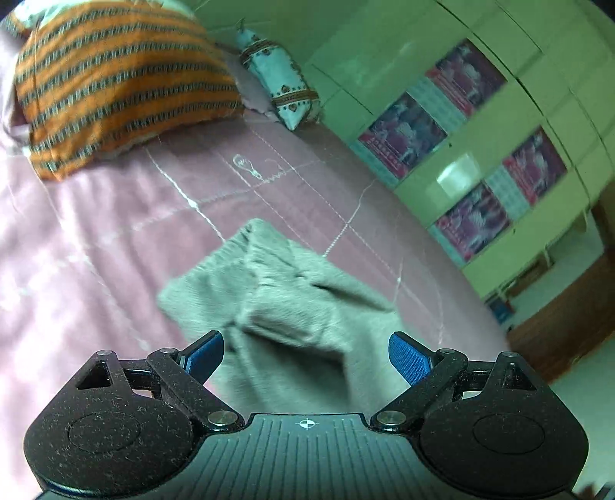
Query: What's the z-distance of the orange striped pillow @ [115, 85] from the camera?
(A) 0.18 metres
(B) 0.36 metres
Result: (A)
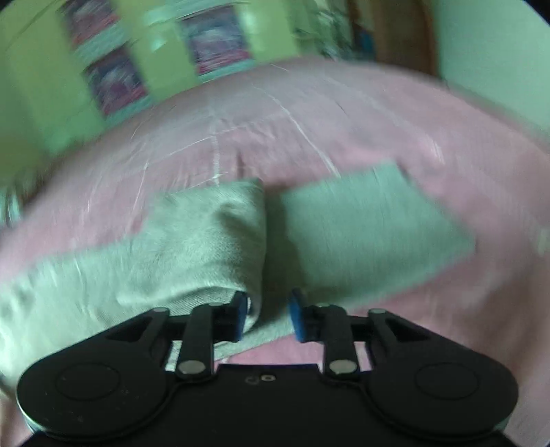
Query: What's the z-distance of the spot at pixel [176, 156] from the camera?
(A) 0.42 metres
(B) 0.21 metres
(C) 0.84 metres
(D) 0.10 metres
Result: (A)
